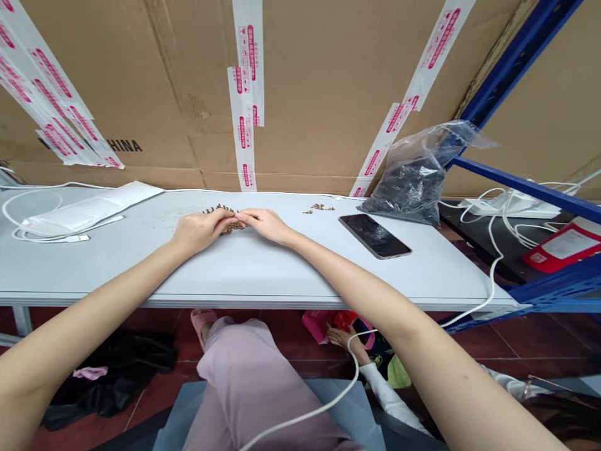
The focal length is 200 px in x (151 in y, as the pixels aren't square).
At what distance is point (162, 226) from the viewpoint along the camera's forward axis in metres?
0.40

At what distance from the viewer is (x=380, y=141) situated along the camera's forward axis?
1.548 feet

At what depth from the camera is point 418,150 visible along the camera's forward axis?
421 millimetres

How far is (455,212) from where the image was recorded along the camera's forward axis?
1.835 ft

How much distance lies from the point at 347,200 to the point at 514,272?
14.63 inches

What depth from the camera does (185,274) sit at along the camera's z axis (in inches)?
11.45

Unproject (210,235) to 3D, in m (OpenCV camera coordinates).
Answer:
(-0.144, 0.021, 0.304)

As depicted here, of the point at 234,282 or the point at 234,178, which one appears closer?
the point at 234,282

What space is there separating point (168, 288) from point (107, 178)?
0.49 meters

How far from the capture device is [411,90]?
0.40 m

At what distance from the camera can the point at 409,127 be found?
0.45 meters

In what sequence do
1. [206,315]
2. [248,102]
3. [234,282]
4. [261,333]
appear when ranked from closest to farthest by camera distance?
[234,282]
[248,102]
[261,333]
[206,315]

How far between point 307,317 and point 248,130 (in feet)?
3.16

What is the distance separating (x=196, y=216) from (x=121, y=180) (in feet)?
1.34

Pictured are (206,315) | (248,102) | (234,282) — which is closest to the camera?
(234,282)

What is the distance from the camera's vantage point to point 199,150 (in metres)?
0.46

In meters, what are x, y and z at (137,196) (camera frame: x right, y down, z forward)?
(-0.412, -0.096, 0.469)

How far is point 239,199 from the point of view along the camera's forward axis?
1.689ft

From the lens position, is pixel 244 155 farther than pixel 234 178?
No

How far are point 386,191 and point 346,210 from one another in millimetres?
107

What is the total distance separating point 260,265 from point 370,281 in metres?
0.17

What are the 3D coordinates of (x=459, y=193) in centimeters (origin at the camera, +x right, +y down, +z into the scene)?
(48.6, -13.0, 63.4)

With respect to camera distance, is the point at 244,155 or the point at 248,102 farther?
the point at 244,155
